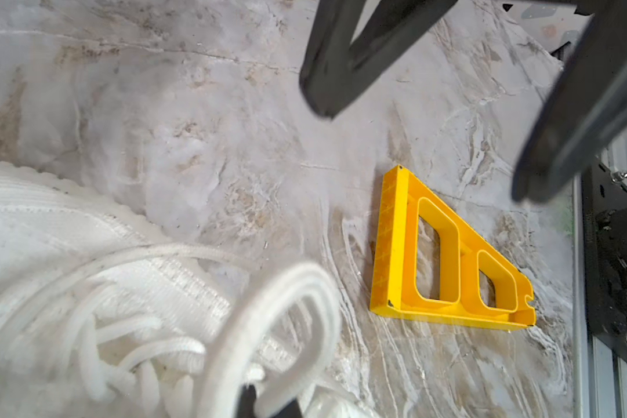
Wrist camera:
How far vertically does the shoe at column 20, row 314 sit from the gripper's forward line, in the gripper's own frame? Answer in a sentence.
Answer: In the gripper's frame, the shoe at column 20, row 314 sits relative to its pointing line, up or down, at 0.2 inches up.
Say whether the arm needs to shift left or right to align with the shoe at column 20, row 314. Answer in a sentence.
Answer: To grasp the shoe at column 20, row 314, the jaws have to slide left.
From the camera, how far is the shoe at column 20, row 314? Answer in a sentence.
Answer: The shoe at column 20, row 314 lies at roughly 4.5 inches from the camera.
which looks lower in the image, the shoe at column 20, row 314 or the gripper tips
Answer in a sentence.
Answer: In the image, the gripper tips appear lower than the shoe at column 20, row 314.
